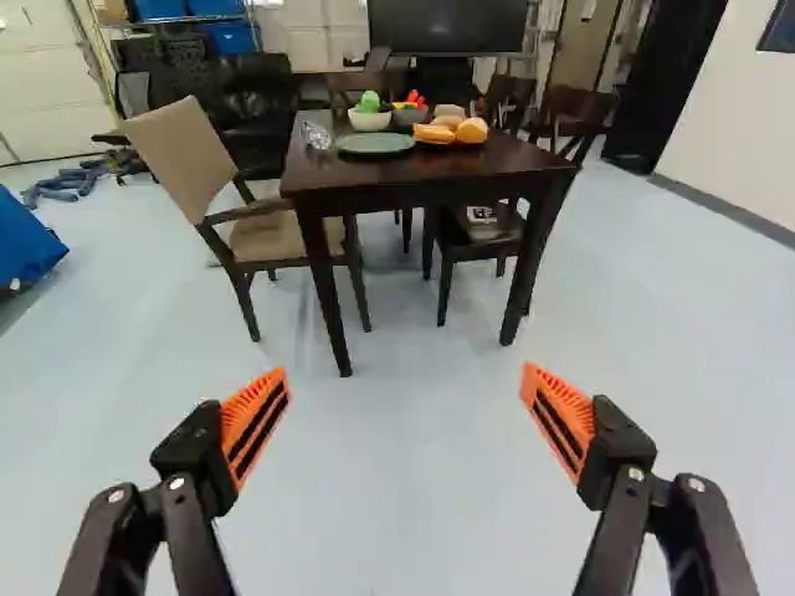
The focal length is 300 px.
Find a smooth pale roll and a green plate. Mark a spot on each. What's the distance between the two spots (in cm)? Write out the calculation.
Smooth pale roll: at (473, 130), depth ≈ 90.1 cm
Green plate: at (363, 143), depth ≈ 90.8 cm
Gap across the image ≈ 34.0 cm
Depth gap = 90.8 - 90.1 = 0.7 cm
Distance = √(gap across the image² + depth gap²) = √(34.0² + 0.7²) = 34.0 cm
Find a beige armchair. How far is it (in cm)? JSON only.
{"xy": [175, 139], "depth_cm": 84.3}
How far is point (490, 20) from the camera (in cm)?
287.1
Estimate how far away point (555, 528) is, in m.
0.765
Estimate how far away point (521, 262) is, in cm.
102.1
